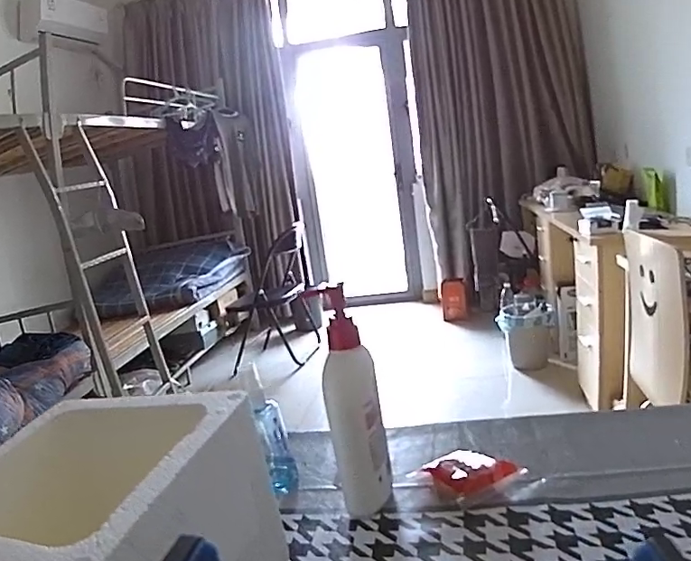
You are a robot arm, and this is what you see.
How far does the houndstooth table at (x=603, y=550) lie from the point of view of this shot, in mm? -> Its depth is about 337 mm.
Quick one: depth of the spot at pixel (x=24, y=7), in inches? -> Approximately 109.1 in.
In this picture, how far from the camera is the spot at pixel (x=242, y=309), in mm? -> Maybe 3247 mm.
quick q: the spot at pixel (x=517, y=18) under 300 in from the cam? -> Yes
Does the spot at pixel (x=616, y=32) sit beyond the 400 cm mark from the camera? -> No
